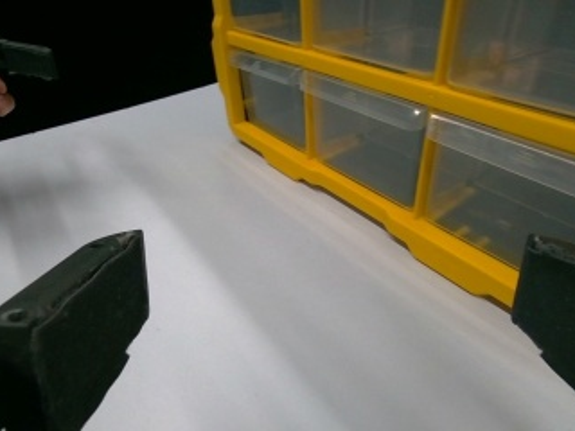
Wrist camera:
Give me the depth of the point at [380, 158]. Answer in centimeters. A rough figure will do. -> I'd estimate 29 cm.
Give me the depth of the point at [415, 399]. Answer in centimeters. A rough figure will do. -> I'd estimate 20 cm.
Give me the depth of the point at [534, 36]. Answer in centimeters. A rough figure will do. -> I'd estimate 18 cm.
